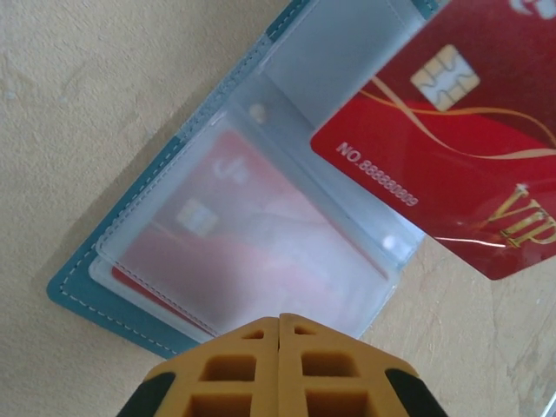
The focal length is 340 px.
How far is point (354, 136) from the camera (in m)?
0.072
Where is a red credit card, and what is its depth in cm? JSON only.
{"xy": [448, 136], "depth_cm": 7.2}
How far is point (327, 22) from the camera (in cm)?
11.5
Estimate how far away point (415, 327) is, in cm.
15.6
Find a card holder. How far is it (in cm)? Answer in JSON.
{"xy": [200, 255], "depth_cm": 11.0}
